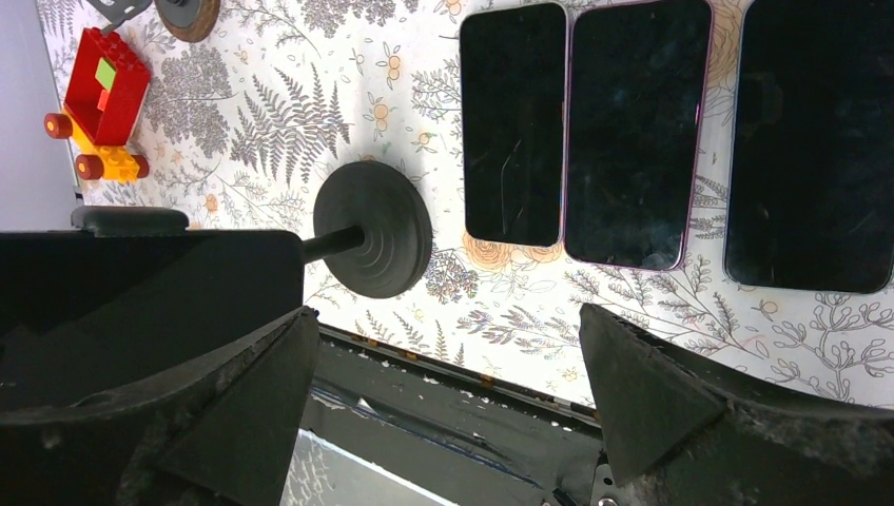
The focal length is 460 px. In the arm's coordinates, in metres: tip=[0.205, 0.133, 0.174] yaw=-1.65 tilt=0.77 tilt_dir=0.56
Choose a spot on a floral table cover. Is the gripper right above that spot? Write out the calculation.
Floral table cover: at (314, 89)
Where the gripper would land: (582, 222)
Gap right in the picture ≈ -0.225 m
Gap up in the picture ≈ 0.089 m
Picture right, in the arm's axes = (cos(yaw), sin(yaw)) = (cos(-1.65), sin(-1.65)) = (-0.079, -0.997)
Picture up, in the arm's axes = (-sin(yaw), cos(yaw)) = (0.997, -0.079)
Move = gap right × picture right + gap up × picture up = -0.225 × (-0.079, -0.997) + 0.089 × (0.997, -0.079) = (0.107, 0.217) m
Goal = tip + move = (0.205, 0.133) + (0.107, 0.217) = (0.312, 0.350) m
Length of the move = √(0.107² + 0.217²) = 0.242 m
Lined up (within 0.02 m)? 0.242 ≥ 0.02, so no
